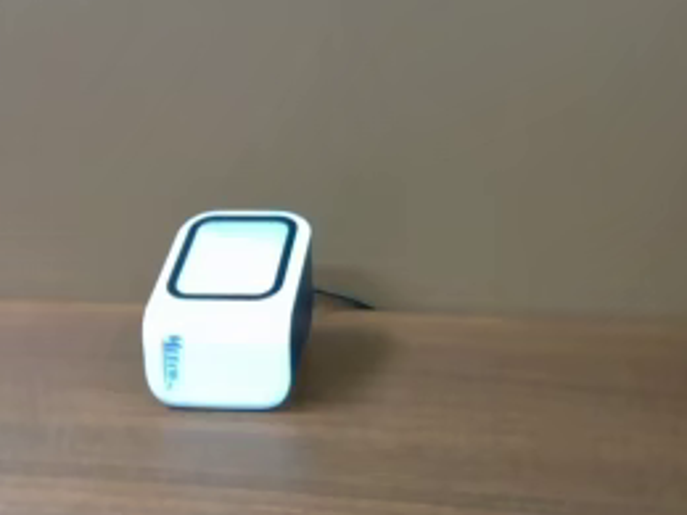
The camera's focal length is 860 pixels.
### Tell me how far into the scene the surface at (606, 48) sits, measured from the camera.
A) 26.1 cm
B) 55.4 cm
B

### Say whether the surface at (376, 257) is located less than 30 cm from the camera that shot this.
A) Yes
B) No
B

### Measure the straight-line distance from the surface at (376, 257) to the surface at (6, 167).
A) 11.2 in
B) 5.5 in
A

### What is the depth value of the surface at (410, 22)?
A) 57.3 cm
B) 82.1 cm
A

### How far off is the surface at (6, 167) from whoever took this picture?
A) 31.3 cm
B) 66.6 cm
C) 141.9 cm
B

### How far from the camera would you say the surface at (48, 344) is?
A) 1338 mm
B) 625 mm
B

